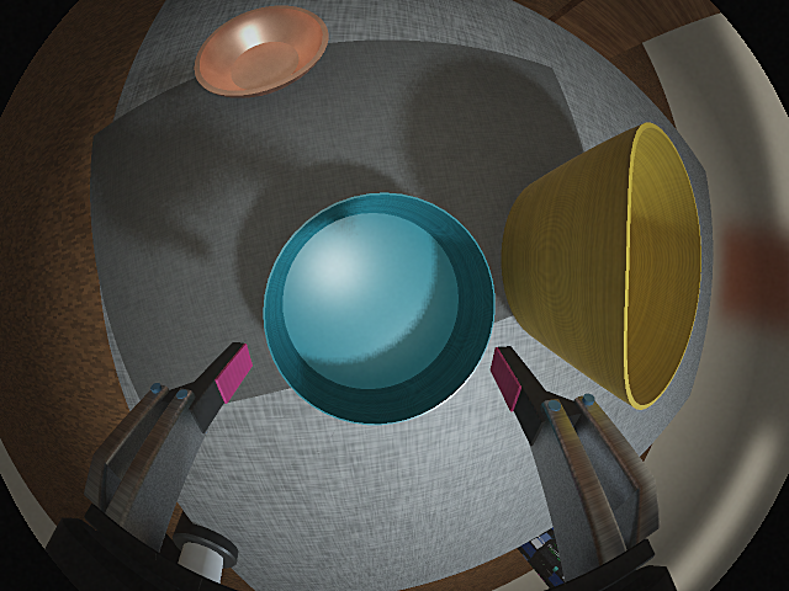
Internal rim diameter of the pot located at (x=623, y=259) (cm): 20.5 centimetres
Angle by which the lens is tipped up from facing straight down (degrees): 16°
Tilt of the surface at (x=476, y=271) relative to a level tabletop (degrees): 87°
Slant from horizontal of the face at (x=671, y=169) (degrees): 84°
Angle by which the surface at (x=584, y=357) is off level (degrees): 82°
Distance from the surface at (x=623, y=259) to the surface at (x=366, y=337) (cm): 16.9 centimetres
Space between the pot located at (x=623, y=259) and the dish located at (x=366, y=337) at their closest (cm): 3.4 centimetres
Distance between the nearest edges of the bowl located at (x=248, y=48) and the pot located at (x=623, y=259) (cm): 18.6 centimetres
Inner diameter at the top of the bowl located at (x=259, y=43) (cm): 9.4 centimetres
